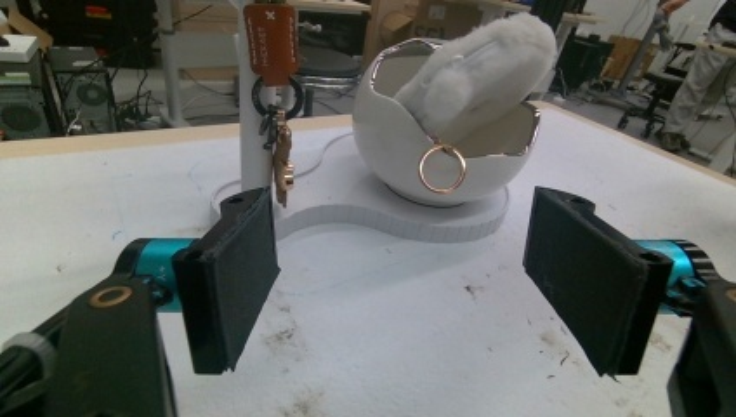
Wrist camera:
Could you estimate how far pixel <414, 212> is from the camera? Roughly 0.279 m from the viewpoint.
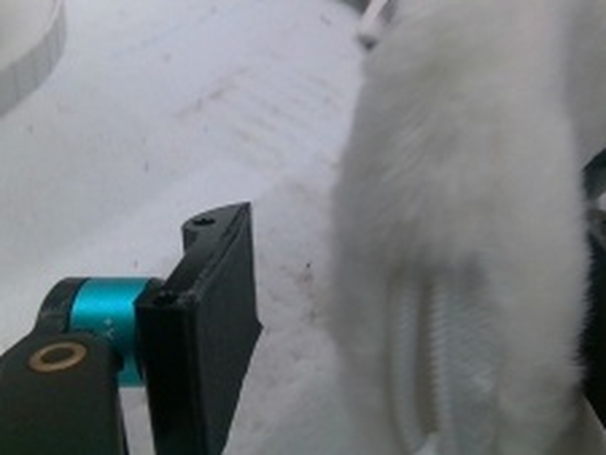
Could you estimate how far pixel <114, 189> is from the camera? Roughly 0.186 m from the viewpoint.
